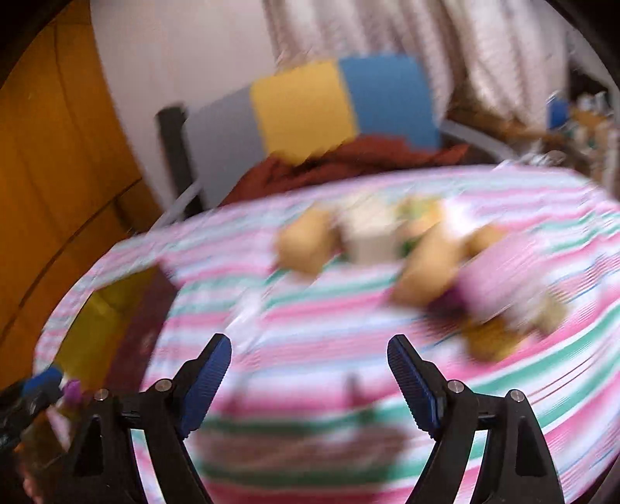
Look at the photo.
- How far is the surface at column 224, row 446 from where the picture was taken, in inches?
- 5.7in
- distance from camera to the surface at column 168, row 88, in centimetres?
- 85.6cm
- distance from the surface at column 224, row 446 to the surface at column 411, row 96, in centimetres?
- 116.3cm
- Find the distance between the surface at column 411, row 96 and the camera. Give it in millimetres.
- 731mm
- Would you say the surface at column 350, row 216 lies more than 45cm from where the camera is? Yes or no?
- no
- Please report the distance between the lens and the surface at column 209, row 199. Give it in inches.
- 40.4in
